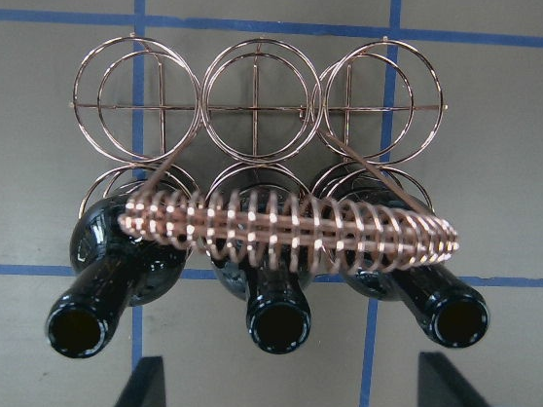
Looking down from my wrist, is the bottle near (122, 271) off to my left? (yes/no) Yes
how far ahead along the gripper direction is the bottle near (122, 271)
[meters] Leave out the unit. 0.056
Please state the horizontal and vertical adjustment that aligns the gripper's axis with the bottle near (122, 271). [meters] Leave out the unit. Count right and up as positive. -0.075, 0.020
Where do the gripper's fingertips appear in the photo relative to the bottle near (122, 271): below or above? Below
